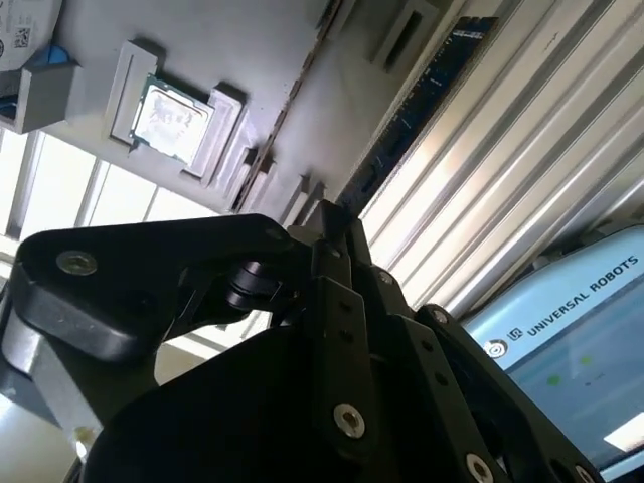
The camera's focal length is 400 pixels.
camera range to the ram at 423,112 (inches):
5.3
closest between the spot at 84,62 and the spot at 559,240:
spot at 84,62
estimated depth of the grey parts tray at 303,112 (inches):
8.8
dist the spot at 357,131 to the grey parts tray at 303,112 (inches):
1.3
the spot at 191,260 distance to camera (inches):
3.5
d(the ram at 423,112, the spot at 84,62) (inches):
7.3
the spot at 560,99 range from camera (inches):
9.0
